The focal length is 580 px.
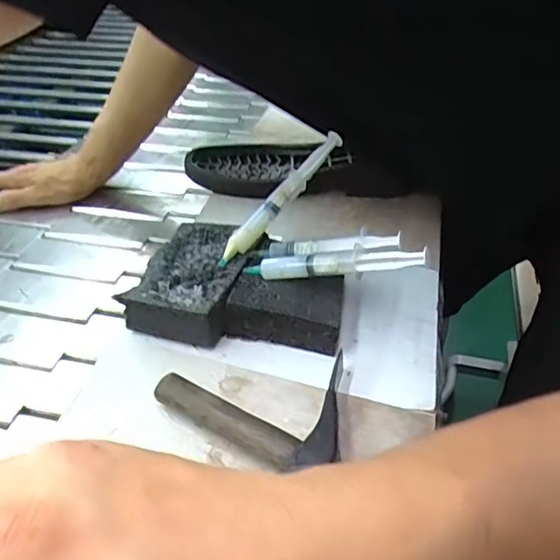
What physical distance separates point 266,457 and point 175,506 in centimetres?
21.4

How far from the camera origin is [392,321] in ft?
1.561

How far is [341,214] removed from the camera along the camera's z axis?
0.615m

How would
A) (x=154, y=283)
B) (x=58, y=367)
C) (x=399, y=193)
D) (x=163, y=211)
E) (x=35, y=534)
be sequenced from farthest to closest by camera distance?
(x=163, y=211), (x=399, y=193), (x=58, y=367), (x=154, y=283), (x=35, y=534)

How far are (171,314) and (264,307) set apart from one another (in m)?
0.071

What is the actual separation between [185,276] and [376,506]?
33.4 centimetres

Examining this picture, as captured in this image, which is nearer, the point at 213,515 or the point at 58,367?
the point at 213,515

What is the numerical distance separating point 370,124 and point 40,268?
15.26 inches

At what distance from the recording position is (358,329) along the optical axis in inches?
18.41

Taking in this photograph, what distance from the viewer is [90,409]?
1.483ft

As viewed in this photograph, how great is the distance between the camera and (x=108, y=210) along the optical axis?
73.4 centimetres

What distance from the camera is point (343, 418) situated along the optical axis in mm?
397

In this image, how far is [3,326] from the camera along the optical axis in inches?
22.00

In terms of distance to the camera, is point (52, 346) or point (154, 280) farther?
point (52, 346)

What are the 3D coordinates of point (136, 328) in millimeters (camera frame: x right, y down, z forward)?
(-112, 38, 455)

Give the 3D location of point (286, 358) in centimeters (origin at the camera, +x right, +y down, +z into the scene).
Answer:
(0.5, 6.0, 44.1)

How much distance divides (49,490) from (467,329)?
1338 millimetres

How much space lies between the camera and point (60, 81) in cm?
117.0

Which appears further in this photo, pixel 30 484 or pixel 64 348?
pixel 64 348

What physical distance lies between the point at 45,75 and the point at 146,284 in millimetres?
925

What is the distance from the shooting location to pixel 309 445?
35.2 cm

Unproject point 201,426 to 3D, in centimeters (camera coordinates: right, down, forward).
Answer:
(-5.2, 9.7, 38.6)

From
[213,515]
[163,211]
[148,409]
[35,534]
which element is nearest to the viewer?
[35,534]
